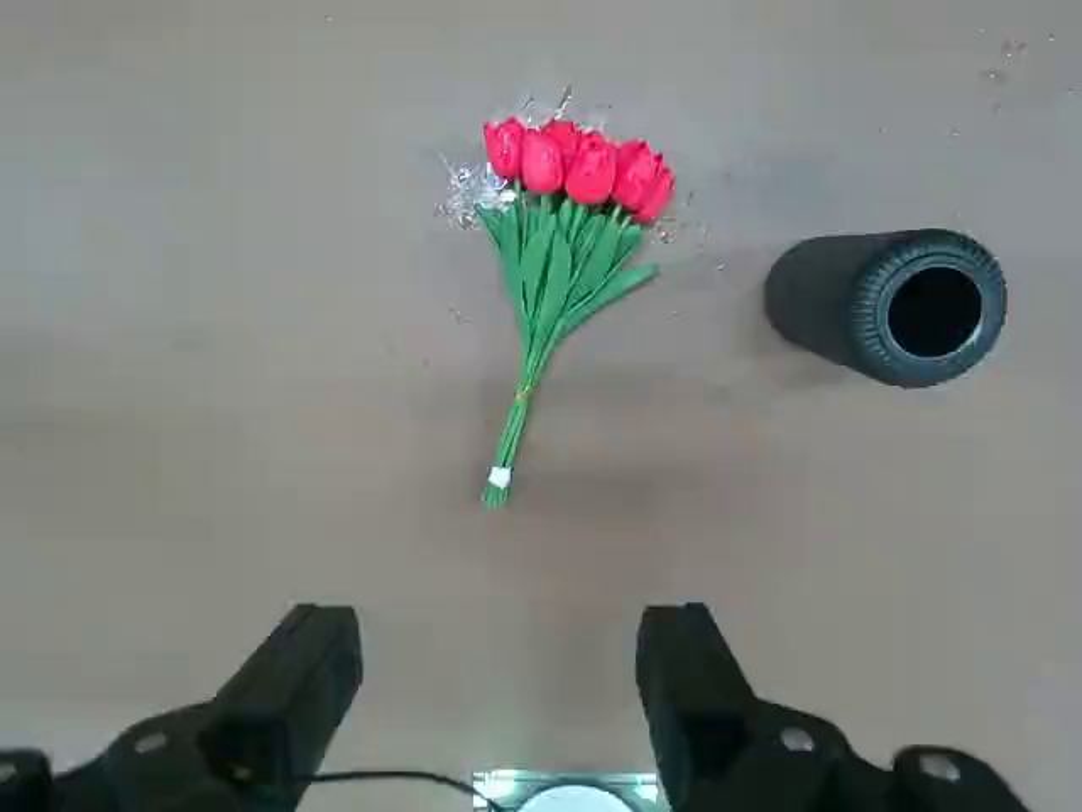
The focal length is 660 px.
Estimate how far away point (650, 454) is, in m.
0.61
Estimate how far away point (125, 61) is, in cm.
55.5
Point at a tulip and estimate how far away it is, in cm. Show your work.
Pixel: (592, 176)
Edge pixels: (586, 203), (600, 133)
Apparent size = √((600 − 586)² + (203 − 133)²) = 71 px
Actual size ≈ 5.5 cm
Depth = focal length × actual size / apparent size = 660 × 5.5 / 71 = 51.1 cm
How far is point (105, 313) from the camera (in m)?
0.61
